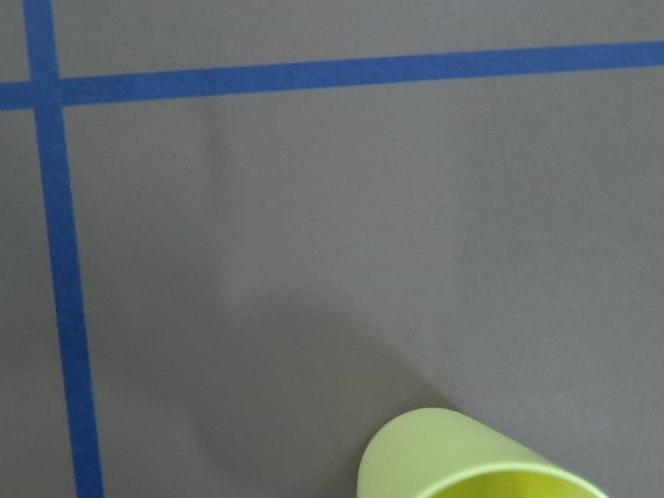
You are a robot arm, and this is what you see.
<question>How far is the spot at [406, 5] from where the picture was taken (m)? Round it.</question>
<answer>0.22 m</answer>
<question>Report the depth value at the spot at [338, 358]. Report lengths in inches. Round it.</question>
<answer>9 in</answer>
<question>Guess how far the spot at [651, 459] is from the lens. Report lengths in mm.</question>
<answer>240 mm</answer>
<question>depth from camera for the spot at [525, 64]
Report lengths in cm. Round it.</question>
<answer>23 cm</answer>
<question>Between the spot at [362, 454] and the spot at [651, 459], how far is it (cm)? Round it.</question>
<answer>12 cm</answer>
